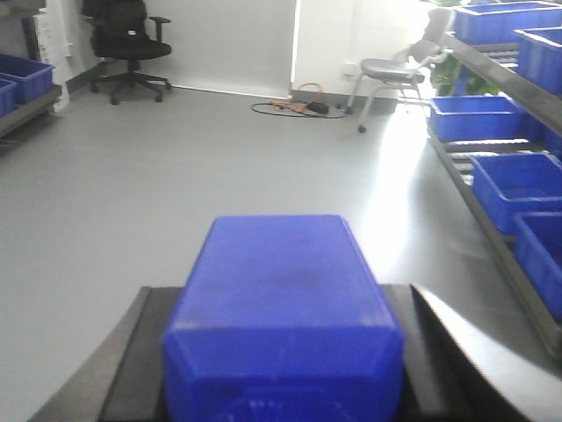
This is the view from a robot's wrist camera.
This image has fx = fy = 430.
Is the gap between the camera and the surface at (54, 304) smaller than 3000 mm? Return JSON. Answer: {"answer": true}
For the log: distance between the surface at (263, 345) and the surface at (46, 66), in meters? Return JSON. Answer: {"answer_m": 3.040}
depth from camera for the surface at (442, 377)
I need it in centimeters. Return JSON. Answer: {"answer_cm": 8.1}
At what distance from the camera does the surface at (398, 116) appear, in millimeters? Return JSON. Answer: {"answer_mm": 3418}
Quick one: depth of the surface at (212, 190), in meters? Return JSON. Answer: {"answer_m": 2.254}
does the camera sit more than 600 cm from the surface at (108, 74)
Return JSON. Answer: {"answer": false}
